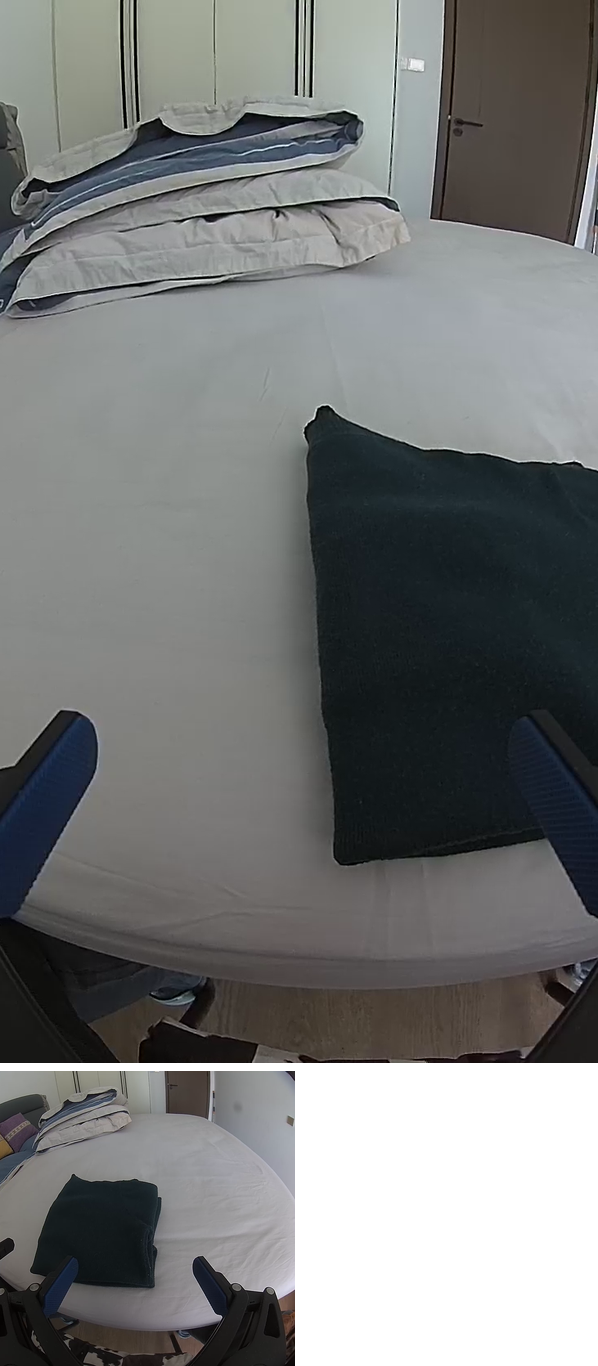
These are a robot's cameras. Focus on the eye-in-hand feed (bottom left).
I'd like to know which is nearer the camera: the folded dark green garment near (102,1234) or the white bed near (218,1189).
the folded dark green garment

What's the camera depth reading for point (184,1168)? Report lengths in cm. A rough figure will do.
It's roughly 45 cm from the lens.

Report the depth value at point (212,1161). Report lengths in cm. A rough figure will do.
That's 48 cm.

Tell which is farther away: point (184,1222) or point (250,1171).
That would be point (250,1171).

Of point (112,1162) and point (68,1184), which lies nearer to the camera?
Should be point (68,1184).

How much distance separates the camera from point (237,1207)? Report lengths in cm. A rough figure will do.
34 cm from the camera.

